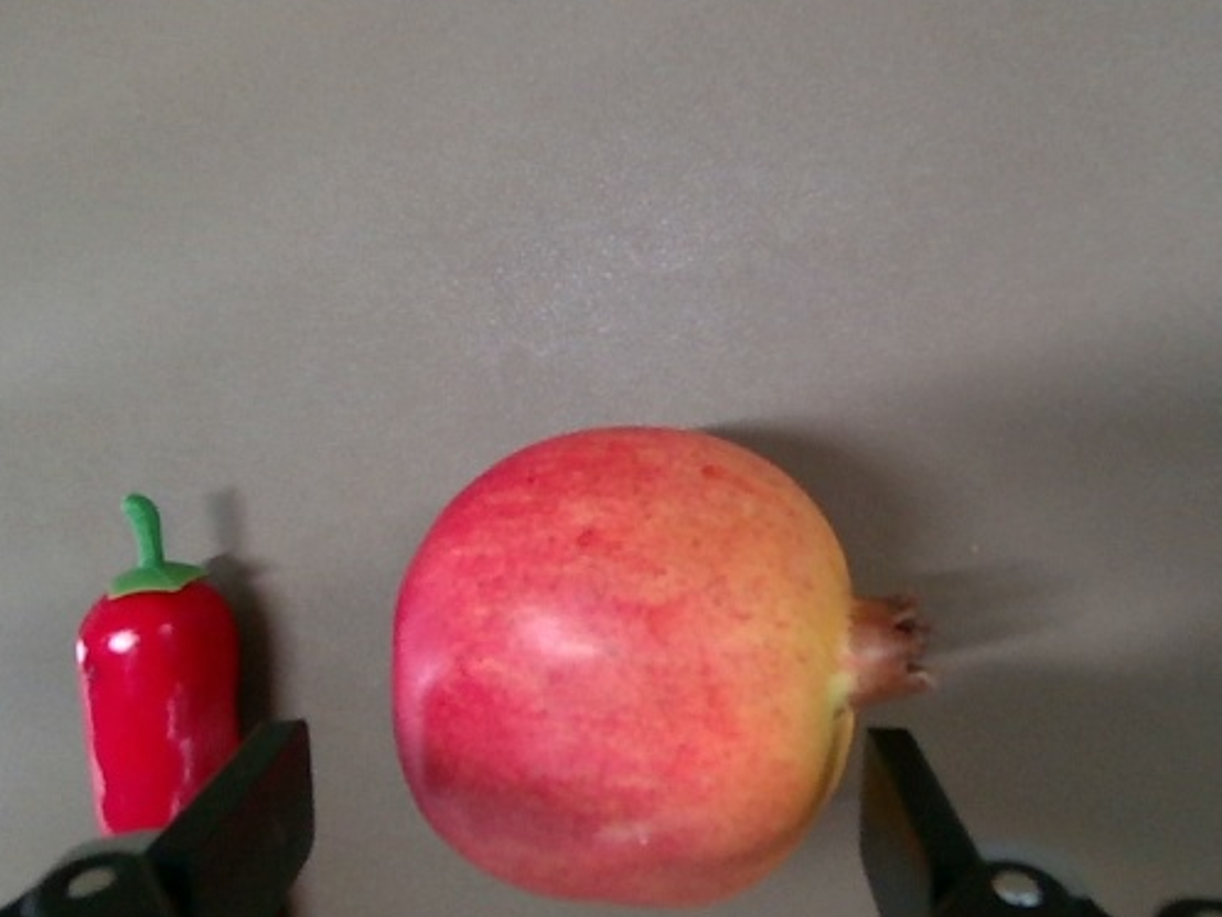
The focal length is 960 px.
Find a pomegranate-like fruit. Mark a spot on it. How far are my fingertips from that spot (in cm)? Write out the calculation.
Where the fingertips would meet: pixel (595, 748), depth ≈ 16.4 cm
Pomegranate-like fruit: pixel (638, 645), depth ≈ 12.8 cm
Forward = object depth - fingertip depth = 12.8 - 16.4 = -3.6 cm
Right of the fingertips ≈ 0.8 cm
Down from the fingertips ≈ -2.7 cm
Straight-line distance = √(forward² + right² + down²) = √((-3.6)² + 0.8² + (-2.7)²) = 4.6 cm
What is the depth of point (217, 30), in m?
0.222
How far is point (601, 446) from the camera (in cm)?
14.5
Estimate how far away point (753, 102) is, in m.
0.190
